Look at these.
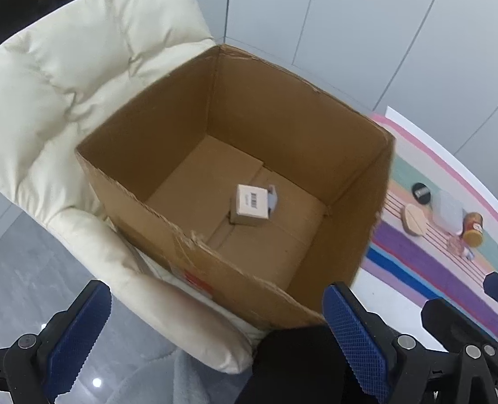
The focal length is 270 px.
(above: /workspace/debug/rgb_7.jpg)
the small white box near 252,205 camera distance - 430 millimetres.
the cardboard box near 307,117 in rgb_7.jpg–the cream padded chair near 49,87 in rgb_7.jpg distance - 399 millimetres.
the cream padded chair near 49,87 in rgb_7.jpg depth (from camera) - 304 millimetres.
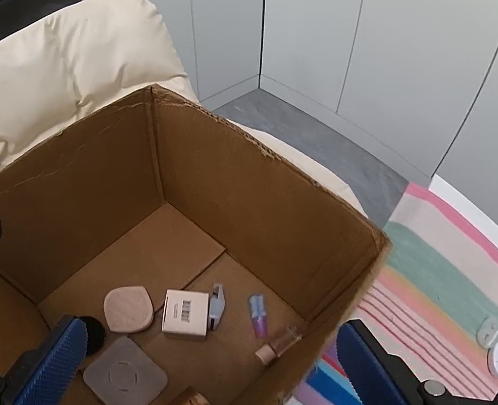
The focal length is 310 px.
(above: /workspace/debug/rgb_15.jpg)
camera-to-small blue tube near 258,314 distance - 386 millimetres.
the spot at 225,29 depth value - 1096 millimetres.
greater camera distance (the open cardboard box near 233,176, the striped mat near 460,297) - The striped mat.
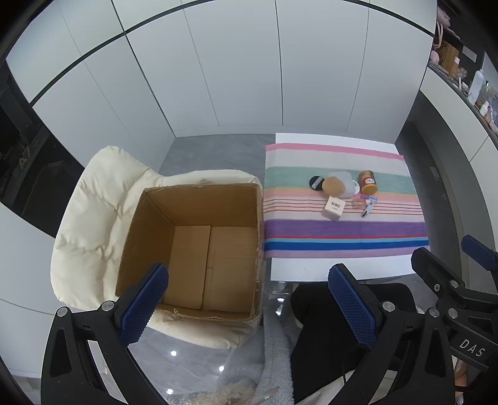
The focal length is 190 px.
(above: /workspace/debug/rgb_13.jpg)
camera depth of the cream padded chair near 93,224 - 429 millimetres.
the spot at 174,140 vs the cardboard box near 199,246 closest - The cardboard box near 199,246.
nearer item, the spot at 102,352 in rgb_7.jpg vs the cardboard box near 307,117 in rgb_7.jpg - The cardboard box near 307,117 in rgb_7.jpg.
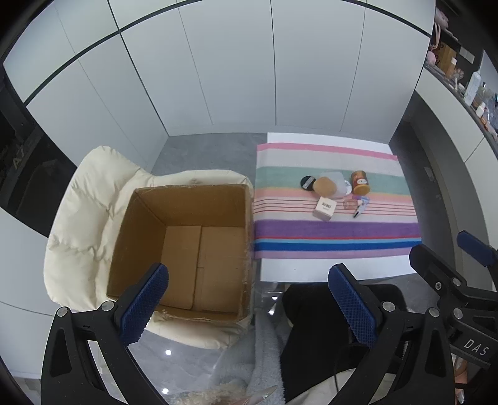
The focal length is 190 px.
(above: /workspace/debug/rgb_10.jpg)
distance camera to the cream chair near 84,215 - 413 millimetres.
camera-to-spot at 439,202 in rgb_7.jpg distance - 483 millimetres.
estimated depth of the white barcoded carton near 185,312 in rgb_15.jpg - 336 millimetres.
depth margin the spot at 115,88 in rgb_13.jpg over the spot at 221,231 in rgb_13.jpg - 145 millimetres.
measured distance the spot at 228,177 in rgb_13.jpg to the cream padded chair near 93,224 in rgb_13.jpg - 439 millimetres.
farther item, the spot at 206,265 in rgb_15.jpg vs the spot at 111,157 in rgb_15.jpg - The spot at 206,265 in rgb_15.jpg.
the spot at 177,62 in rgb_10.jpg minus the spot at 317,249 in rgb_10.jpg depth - 349 millimetres.
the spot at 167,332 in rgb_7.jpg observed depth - 269 millimetres.
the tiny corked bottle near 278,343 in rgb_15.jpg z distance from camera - 359 millimetres.
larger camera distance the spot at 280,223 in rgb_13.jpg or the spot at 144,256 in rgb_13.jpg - The spot at 280,223 in rgb_13.jpg.
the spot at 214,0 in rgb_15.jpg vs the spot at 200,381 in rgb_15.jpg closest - The spot at 200,381 in rgb_15.jpg.
